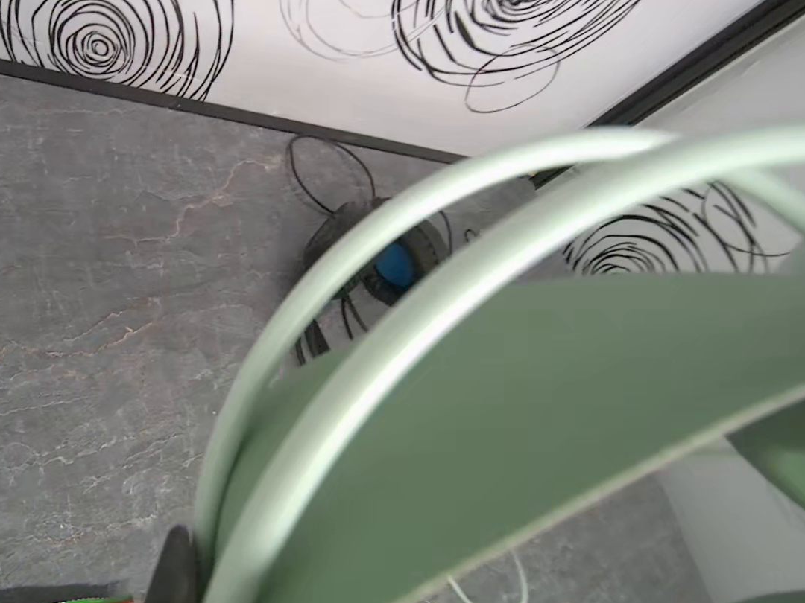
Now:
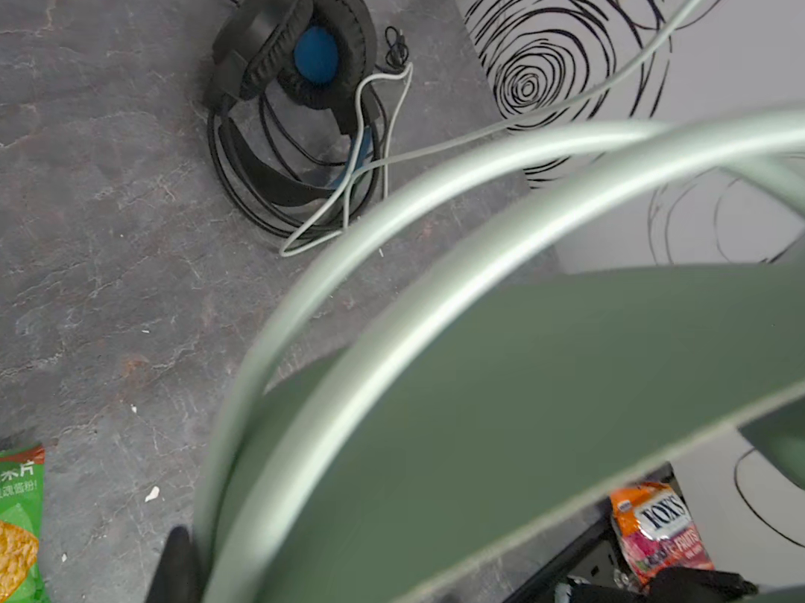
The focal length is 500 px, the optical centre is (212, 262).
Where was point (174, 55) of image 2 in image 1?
[272, 256]
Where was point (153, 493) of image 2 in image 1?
out of view
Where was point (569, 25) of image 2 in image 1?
[657, 234]
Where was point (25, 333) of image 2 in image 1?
[130, 493]
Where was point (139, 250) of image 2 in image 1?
hidden
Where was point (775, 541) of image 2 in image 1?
out of view
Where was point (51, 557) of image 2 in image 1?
out of view
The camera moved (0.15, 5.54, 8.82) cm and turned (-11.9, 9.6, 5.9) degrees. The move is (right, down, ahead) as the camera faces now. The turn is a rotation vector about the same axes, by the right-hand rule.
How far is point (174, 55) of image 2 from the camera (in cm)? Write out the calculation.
In image 1: (272, 256)
Lens distortion: small, but non-square pixels can throw off triangulation
Depth by eye ≈ 46.5 cm
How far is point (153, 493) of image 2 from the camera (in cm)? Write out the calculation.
In image 1: out of view, so can't triangulate
Depth by eye ≈ 34.0 cm
